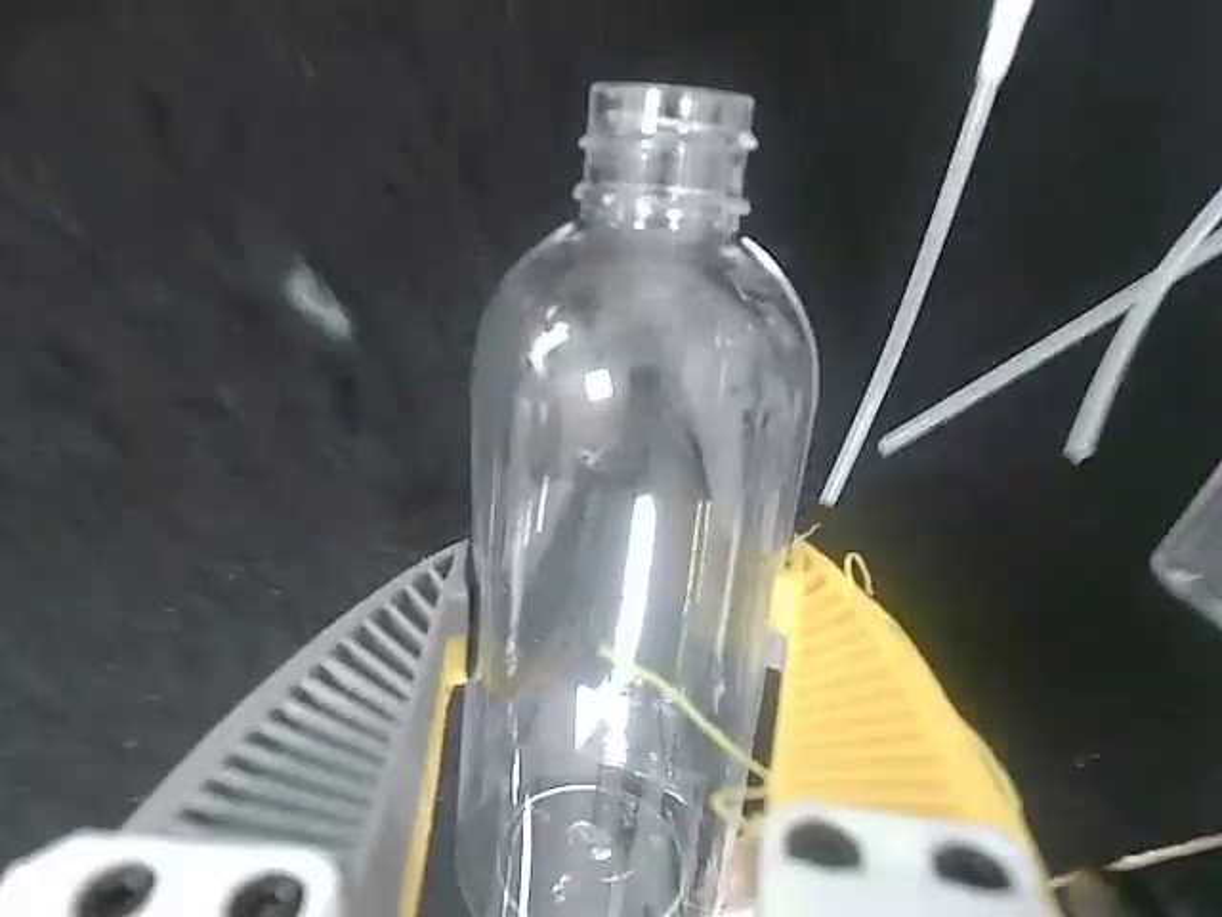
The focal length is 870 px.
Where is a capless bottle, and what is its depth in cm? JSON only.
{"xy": [642, 363], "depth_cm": 11.0}
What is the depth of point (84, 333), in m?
0.17
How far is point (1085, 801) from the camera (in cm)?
20.3
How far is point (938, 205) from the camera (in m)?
0.16
